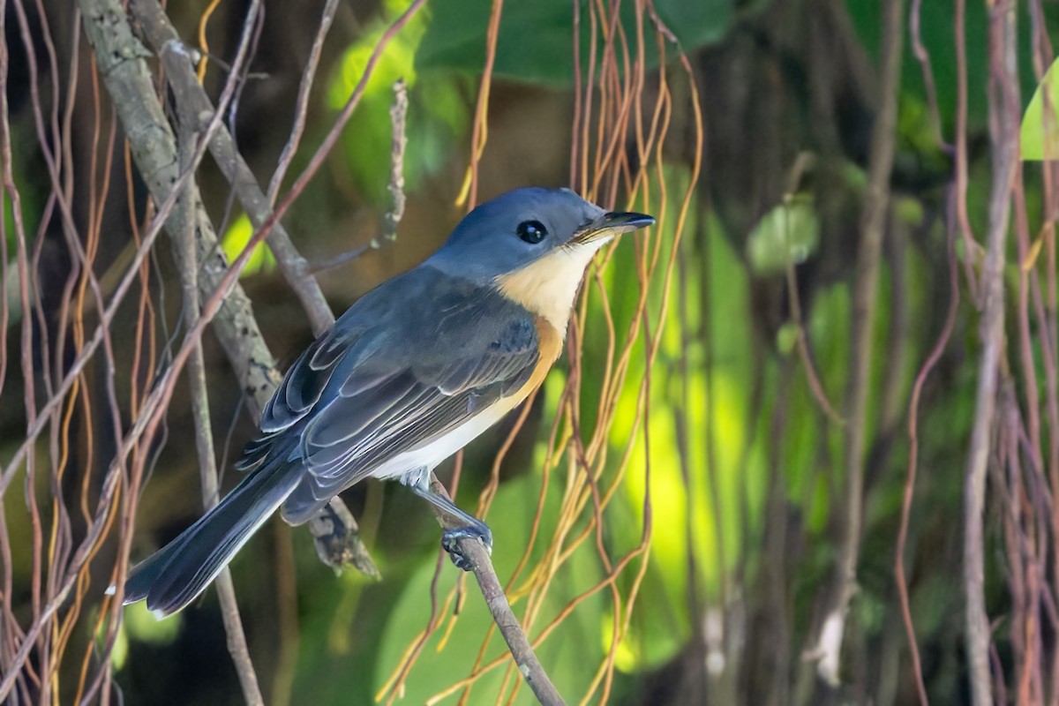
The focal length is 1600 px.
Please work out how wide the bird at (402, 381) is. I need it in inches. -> 2.2
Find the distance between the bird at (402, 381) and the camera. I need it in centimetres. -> 32.9
